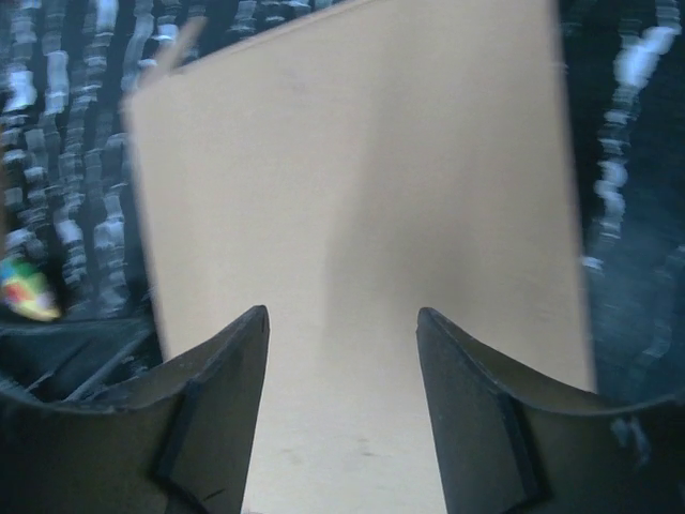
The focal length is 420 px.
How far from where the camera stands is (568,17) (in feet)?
0.668

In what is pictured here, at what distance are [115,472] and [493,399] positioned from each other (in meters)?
0.058

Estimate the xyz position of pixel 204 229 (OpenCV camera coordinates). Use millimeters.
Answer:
(-78, -17, 229)

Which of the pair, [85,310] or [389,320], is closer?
[389,320]

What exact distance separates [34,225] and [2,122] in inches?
4.07

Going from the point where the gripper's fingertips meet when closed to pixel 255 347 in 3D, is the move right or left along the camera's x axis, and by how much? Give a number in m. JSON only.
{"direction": "left", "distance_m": 0.024}

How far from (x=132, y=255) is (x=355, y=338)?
0.781 ft

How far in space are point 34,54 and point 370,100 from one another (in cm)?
35.7

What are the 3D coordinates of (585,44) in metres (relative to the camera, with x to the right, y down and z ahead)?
(0.117, -0.106, 0.202)

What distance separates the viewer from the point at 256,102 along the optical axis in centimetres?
20.7

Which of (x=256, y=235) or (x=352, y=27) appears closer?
(x=352, y=27)

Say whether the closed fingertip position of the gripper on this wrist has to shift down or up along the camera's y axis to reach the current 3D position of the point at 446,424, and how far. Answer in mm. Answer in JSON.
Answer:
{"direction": "down", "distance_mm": 20}

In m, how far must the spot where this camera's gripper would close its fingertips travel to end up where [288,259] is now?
0.069

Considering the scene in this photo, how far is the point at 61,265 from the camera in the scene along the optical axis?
38.5 cm

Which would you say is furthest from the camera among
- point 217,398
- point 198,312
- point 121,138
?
point 121,138

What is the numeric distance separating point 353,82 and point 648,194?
150 millimetres

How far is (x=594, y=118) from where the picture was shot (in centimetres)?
20.4

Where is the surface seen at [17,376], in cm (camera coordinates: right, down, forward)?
(-20.7, 7.2, 26.1)

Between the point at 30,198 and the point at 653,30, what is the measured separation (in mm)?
487

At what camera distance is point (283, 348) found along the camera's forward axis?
0.215m

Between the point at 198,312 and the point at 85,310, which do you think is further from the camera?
the point at 85,310

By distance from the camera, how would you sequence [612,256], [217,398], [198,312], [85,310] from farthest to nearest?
[85,310]
[198,312]
[612,256]
[217,398]

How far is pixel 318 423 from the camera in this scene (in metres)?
0.211

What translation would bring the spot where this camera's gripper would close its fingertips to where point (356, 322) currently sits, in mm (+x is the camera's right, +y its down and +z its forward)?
(7, 9, 48)

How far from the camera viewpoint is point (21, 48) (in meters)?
0.373

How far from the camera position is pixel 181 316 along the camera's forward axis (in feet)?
0.801

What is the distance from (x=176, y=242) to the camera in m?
0.239
